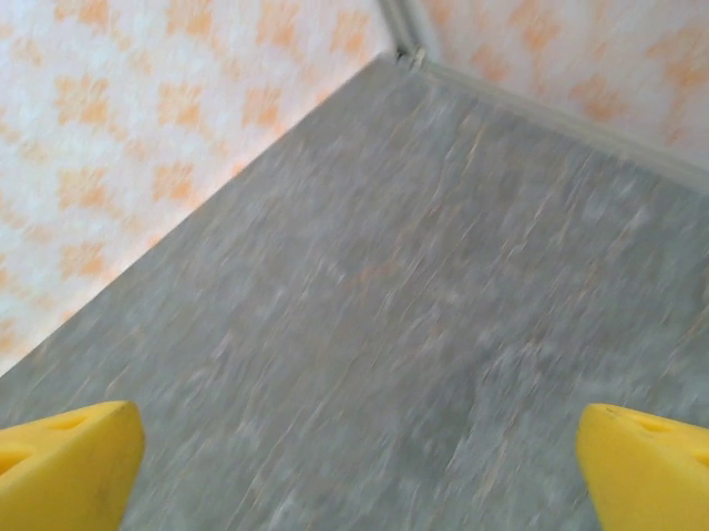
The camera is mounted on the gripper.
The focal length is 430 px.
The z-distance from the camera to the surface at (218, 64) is 18.9 inches.
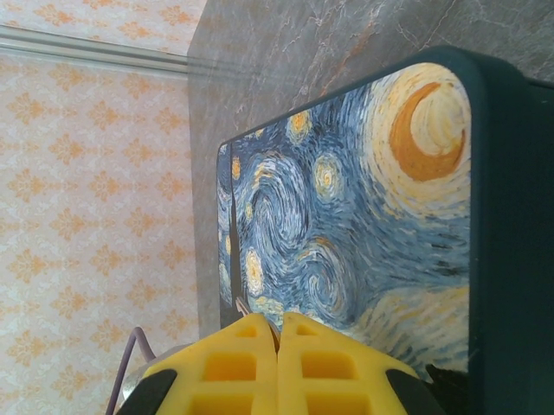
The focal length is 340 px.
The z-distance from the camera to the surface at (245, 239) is 6.5 inches.
